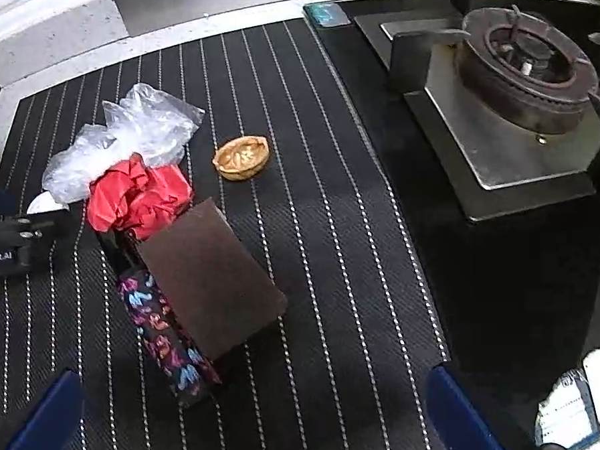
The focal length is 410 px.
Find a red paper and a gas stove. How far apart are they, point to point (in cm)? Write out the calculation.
Red paper: pixel (136, 197), depth ≈ 22.2 cm
Gas stove: pixel (526, 82), depth ≈ 21.7 cm
Difference in the image plane ≈ 26.6 cm
Depth difference = 22.2 - 21.7 = 0.5 cm
Distance = √(difference in the image plane² + depth difference²) = √(26.6² + 0.5²) = 26.6 cm
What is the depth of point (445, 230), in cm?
22.2
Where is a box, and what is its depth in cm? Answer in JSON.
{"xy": [178, 348], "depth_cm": 19.6}
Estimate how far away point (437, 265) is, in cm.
21.4
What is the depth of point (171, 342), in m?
0.20
